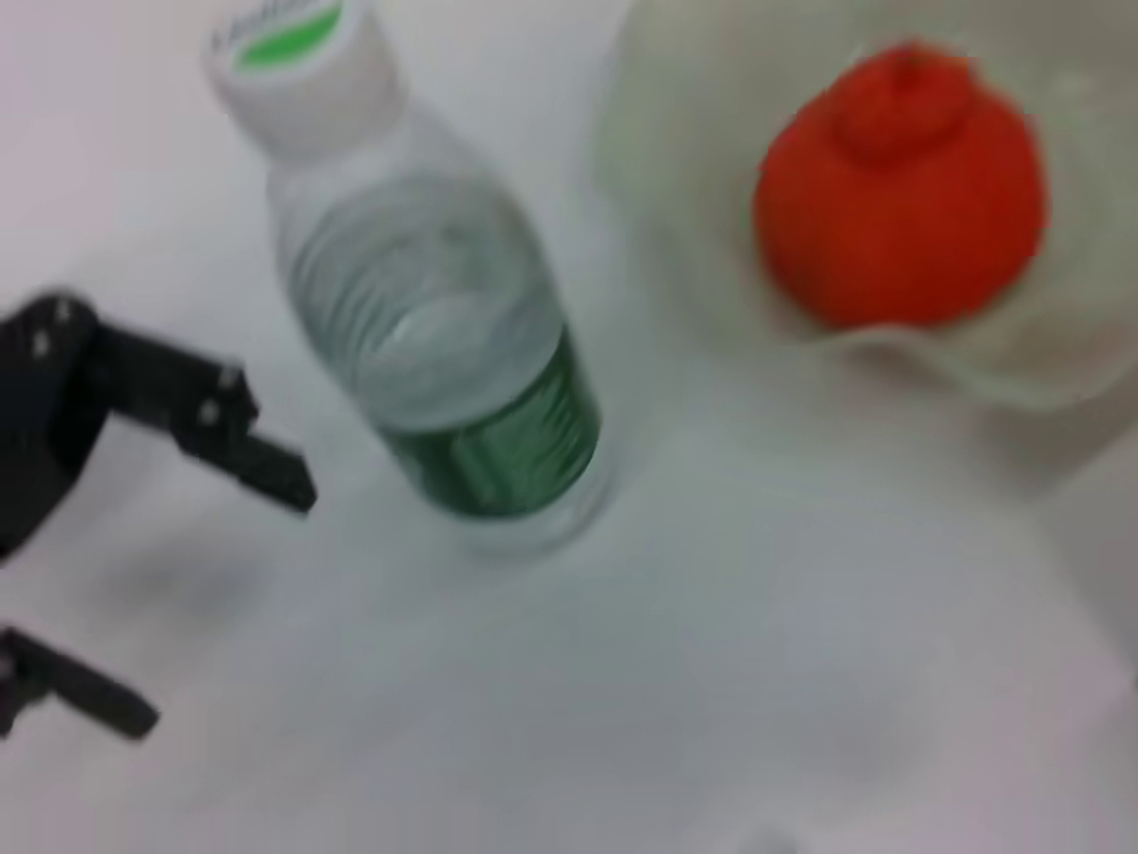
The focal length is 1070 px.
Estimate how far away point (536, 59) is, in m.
0.44
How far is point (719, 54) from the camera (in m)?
0.37
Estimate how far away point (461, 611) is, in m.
0.32
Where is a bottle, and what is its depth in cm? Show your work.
Location: (413, 265)
Opposite edges: (303, 325), (523, 215)
Apparent size = √((523 - 303)² + (325 - 215)²) = 246 px
Actual size ≈ 5.4 cm
Distance = focal length · actual size / apparent size = 1070 · 5.4 / 246 = 23.5 cm
